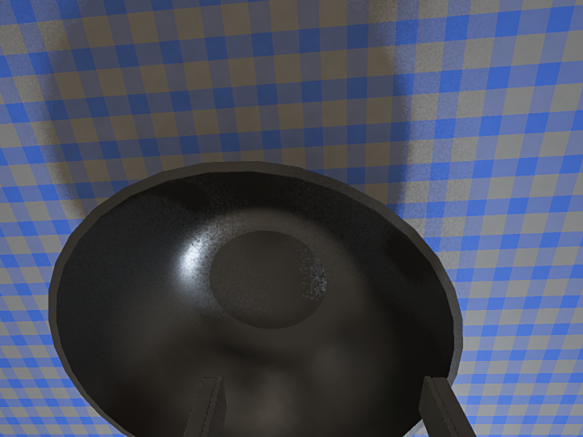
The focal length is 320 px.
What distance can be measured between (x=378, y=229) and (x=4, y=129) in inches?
6.77

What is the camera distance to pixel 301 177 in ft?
0.302

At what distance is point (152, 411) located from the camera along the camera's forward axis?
15.3 centimetres

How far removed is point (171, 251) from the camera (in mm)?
153

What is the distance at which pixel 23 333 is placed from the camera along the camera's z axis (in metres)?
0.196

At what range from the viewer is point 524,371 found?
0.189m

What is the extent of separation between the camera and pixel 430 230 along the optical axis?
6.14 inches

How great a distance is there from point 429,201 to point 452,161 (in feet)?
0.066

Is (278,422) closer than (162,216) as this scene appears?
No

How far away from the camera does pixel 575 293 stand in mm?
166

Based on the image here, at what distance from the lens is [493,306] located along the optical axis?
172 millimetres

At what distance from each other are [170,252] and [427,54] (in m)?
0.141

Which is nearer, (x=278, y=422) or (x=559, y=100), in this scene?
(x=559, y=100)

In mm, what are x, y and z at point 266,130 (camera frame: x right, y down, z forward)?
(-11, -39, 141)

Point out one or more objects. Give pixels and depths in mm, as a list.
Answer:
- bowl (253, 305): 174 mm

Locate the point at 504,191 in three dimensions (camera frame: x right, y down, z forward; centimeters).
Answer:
(9.8, -1.2, 14.7)

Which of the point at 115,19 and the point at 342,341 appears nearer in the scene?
the point at 115,19

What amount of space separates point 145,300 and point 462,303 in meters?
0.165
